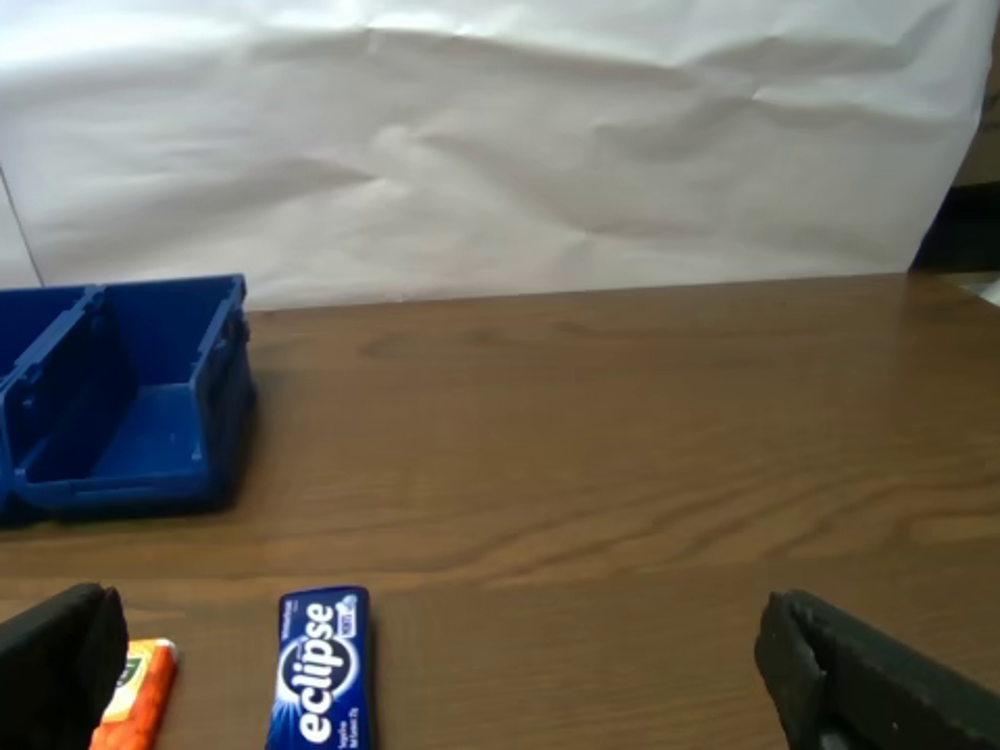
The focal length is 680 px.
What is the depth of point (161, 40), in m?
0.492
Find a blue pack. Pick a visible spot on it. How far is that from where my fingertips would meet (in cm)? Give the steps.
Where the fingertips would meet: pixel (450, 591), depth ≈ 9.9 cm
Blue pack: pixel (319, 709), depth ≈ 24.6 cm
Forward = object depth − fingertip depth = 24.6 − 9.9 = 14.7 cm
Right of the fingertips ≈ -4.7 cm
Down from the fingertips ≈ 8.8 cm
Distance = √(forward² + right² + down²) = √(14.7² + (-4.7)² + 8.8²) = 17.8 cm
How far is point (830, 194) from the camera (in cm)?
60.6
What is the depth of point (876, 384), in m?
0.479
